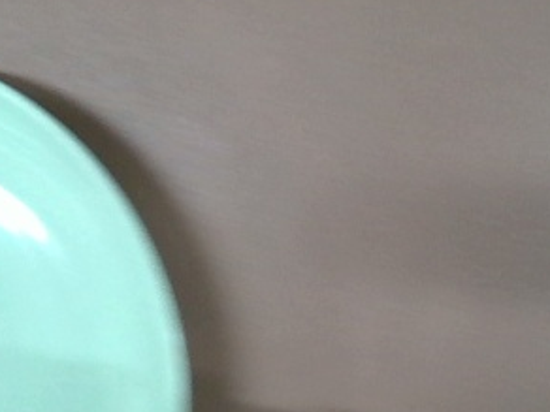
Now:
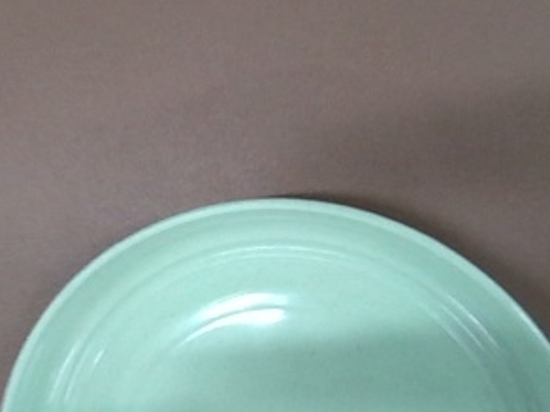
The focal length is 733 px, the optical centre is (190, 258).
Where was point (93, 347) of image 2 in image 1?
out of view
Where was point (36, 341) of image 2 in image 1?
out of view
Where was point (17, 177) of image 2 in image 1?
out of view
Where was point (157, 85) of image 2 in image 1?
out of view
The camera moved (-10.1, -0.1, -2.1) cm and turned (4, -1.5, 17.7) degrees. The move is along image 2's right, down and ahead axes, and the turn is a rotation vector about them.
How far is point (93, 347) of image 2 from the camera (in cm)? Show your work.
Same point in image 1: out of view, so can't triangulate
Depth: about 26.3 cm
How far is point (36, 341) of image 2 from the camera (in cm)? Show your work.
Same point in image 1: out of view, so can't triangulate
Depth: about 25.5 cm
